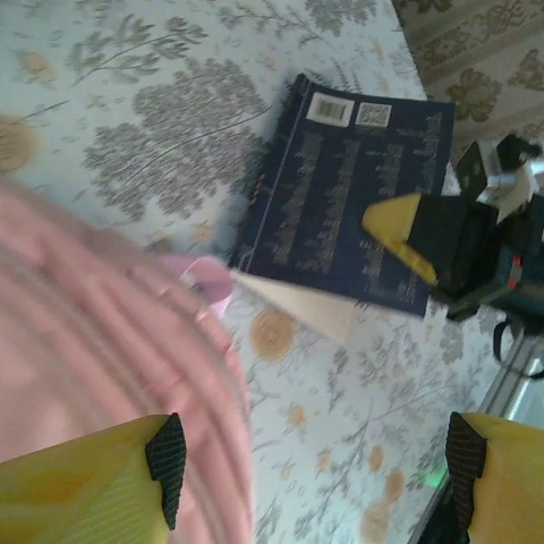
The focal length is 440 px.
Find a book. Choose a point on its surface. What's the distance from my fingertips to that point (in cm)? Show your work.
Where the fingertips would meet: pixel (316, 434), depth ≈ 9.4 cm
Book: pixel (347, 152), depth ≈ 33.3 cm
Forward = object depth − fingertip depth = 33.3 − 9.4 = 23.9 cm
Right of the fingertips ≈ 2.8 cm
Down from the fingertips ≈ -12.5 cm
Straight-line distance = √(forward² + right² + down²) = √(23.9² + 2.8² + (-12.5)²) = 27.1 cm
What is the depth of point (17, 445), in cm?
13.6
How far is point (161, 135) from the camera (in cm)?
28.5
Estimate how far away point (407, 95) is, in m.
0.493
